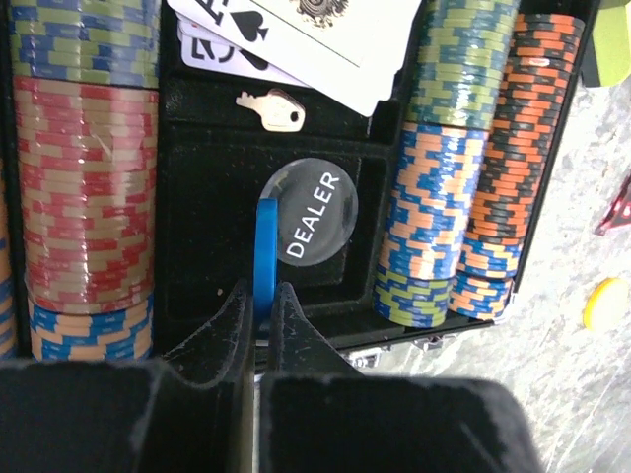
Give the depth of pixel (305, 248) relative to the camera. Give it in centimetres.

19.8 cm.

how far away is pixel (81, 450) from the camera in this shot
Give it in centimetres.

2.9 cm.

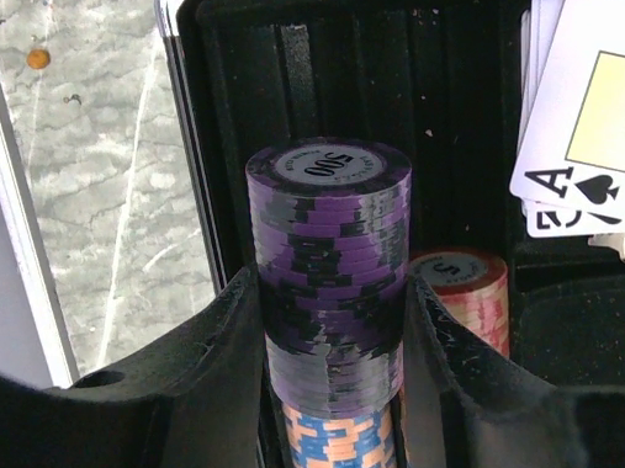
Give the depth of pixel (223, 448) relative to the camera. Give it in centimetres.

8.6 cm.

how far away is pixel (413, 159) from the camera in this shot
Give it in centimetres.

18.3 cm.

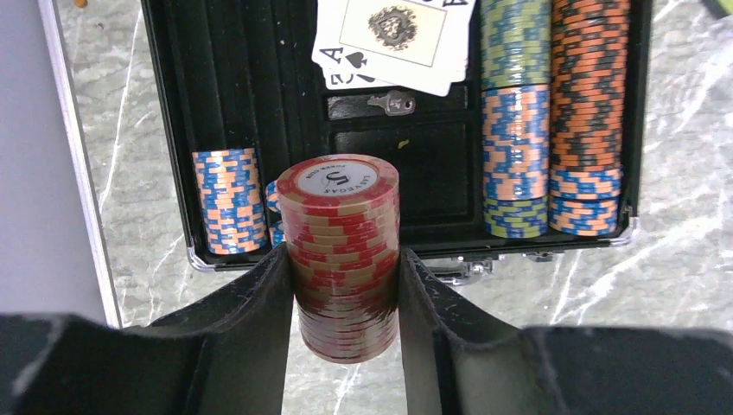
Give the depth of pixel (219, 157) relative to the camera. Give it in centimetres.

22.9 cm.

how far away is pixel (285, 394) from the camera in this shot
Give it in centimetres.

32.0 cm.

